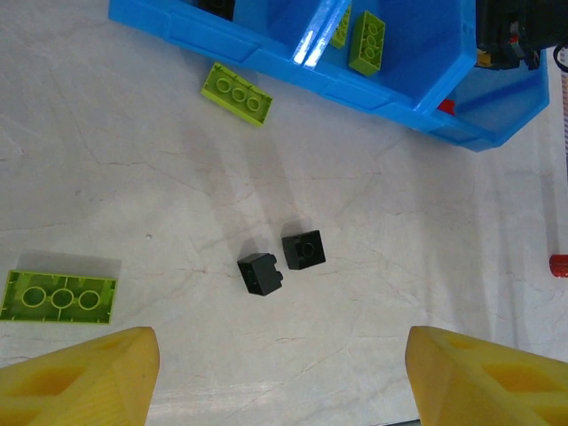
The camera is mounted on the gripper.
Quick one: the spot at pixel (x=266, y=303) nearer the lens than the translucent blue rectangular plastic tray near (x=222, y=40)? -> no
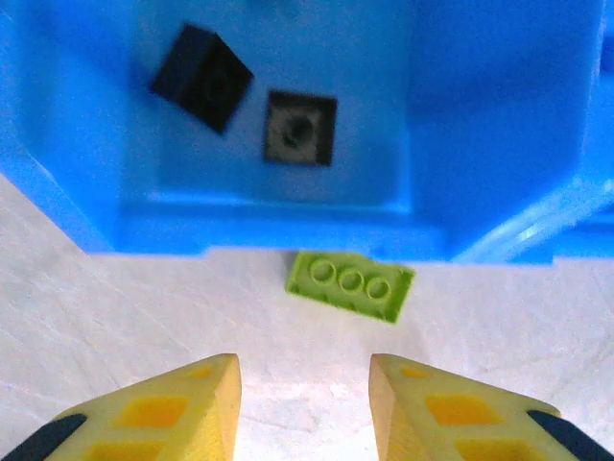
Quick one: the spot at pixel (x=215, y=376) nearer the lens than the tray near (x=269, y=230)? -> yes
